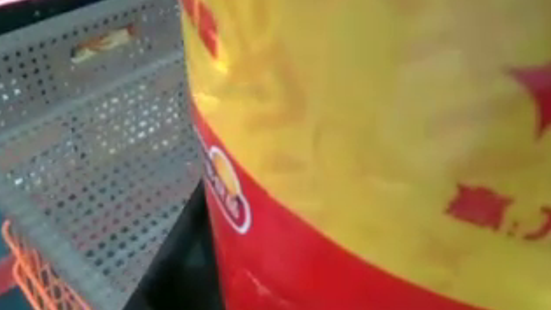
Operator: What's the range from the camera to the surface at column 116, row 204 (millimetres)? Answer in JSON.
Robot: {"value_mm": 508}
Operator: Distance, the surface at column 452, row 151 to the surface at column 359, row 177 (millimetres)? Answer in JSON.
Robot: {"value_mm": 9}
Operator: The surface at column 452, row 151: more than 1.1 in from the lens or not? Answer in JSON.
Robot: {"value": true}
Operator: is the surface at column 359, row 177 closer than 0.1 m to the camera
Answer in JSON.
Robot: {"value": true}
